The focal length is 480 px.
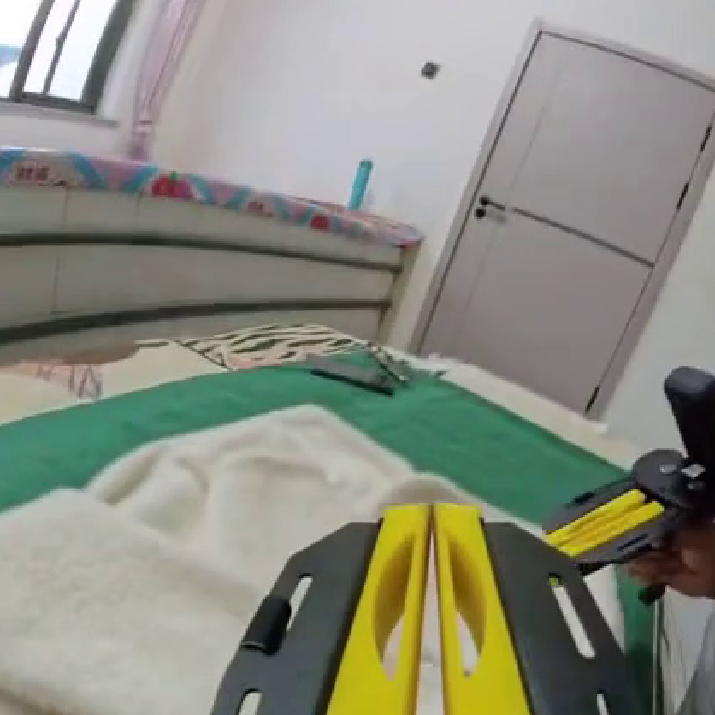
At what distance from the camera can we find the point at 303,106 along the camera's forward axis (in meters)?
2.836

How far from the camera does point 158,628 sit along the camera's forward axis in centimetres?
25.8

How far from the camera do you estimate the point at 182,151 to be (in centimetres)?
327.6

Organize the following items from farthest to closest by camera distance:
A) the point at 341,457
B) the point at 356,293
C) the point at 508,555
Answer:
the point at 356,293 > the point at 341,457 > the point at 508,555

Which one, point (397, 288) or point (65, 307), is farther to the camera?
point (397, 288)

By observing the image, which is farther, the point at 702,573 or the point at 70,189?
the point at 70,189

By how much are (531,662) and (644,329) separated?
241.8 cm

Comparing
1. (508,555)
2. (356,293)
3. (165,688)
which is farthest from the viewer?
(356,293)

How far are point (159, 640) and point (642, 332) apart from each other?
2.372 m

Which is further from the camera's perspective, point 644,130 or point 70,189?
point 644,130

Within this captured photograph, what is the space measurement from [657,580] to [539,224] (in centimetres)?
224.6

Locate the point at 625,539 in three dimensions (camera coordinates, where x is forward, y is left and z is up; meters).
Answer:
(0.262, -0.173, -0.110)

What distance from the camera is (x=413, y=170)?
2558mm

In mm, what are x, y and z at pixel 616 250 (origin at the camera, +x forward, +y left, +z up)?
(2124, -1193, 581)

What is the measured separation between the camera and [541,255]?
2.295m

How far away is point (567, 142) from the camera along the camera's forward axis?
2.196 metres

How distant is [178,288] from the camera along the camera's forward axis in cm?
139.2

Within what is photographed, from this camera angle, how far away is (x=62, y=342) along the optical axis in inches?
42.93

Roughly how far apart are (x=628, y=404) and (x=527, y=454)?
1688 millimetres

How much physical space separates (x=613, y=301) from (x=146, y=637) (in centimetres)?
237.2

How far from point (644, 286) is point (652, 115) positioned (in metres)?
0.877

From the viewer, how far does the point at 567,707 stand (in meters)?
0.055

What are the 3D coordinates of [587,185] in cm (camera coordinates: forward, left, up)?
(216.8, -105.2, 89.9)
